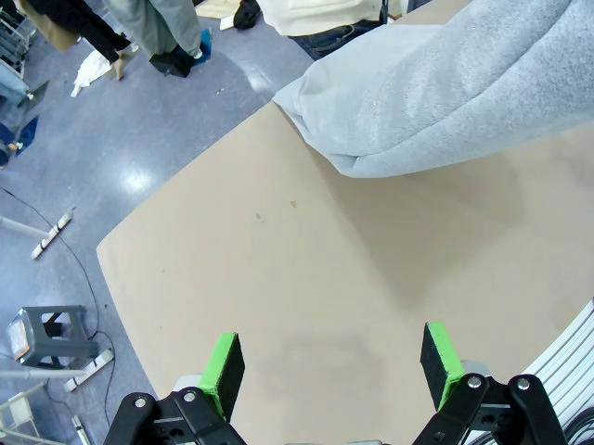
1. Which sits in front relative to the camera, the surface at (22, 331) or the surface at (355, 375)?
surface at (355, 375)
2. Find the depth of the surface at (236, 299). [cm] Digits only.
48.9
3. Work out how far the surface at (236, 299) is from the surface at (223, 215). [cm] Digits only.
13.7
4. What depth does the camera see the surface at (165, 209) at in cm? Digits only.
56.4
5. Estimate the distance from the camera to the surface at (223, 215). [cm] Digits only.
53.0
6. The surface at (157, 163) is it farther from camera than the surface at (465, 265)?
yes
